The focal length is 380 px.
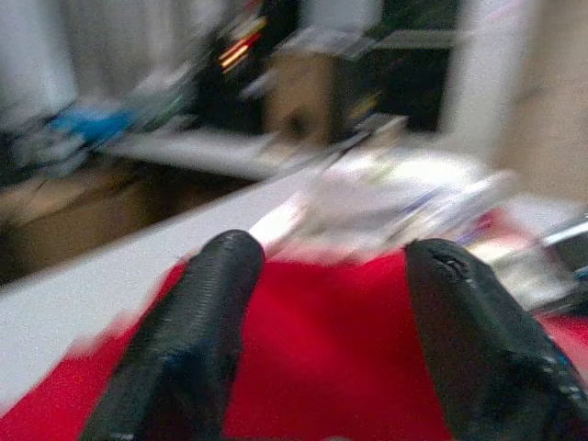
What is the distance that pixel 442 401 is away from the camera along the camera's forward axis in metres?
0.075

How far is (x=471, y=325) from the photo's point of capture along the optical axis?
0.217ft

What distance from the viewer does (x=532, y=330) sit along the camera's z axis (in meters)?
0.062

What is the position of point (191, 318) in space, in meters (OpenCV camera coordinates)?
(-0.018, 0.017, 0.063)

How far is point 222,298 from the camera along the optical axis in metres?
0.069

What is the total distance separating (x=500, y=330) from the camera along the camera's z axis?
6.2 centimetres

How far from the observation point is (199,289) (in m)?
0.069

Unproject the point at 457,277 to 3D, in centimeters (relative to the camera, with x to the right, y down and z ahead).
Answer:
(3.2, 1.2, 7.4)

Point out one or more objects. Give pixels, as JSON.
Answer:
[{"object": "red cloth", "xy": [322, 359]}]

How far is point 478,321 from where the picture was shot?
0.214 ft

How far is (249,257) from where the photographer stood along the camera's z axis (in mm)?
94
